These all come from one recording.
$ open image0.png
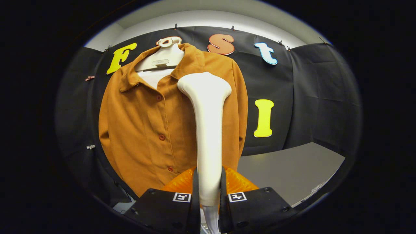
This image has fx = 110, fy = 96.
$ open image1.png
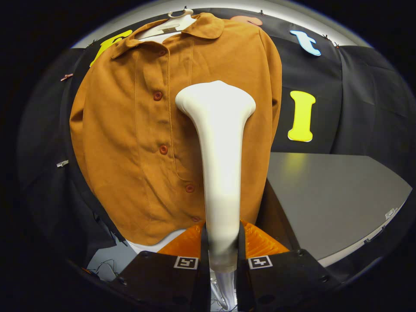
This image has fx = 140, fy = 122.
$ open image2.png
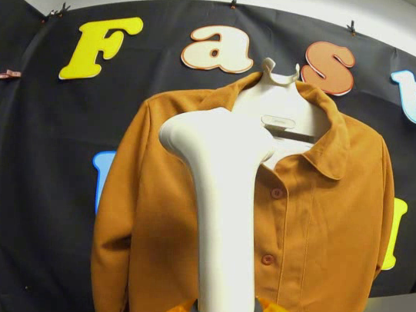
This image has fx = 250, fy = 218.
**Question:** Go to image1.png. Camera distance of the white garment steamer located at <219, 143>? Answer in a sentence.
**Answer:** The z-distance from the camera to the white garment steamer located at <219, 143> is 12.7 cm.

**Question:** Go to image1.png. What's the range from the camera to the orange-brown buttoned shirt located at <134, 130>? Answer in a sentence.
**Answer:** The estimated depth of the orange-brown buttoned shirt located at <134, 130> from the camera is 21.4 cm.

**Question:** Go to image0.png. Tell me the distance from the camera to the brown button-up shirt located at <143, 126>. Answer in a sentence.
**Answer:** The brown button-up shirt located at <143, 126> lies at roughly 21.5 cm from the camera.

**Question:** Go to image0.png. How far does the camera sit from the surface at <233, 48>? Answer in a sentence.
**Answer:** The photo places the surface at <233, 48> at a depth of 58.4 cm.

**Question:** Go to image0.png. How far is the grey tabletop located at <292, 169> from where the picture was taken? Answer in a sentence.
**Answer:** Seen from the camera, the grey tabletop located at <292, 169> lies at a depth of 24.0 cm.

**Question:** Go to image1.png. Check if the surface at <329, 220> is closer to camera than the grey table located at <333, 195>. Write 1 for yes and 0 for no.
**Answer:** 1

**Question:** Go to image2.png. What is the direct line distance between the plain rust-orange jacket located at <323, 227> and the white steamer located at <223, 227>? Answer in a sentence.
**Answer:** The Euclidean distance from the plain rust-orange jacket located at <323, 227> to the white steamer located at <223, 227> measures 24.4 cm.

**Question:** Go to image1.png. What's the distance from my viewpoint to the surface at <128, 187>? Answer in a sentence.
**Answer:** The range from the camera to the surface at <128, 187> is 24.1 cm.

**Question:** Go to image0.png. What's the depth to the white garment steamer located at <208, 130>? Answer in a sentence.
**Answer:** The camera is separated from the white garment steamer located at <208, 130> by 12.2 cm.

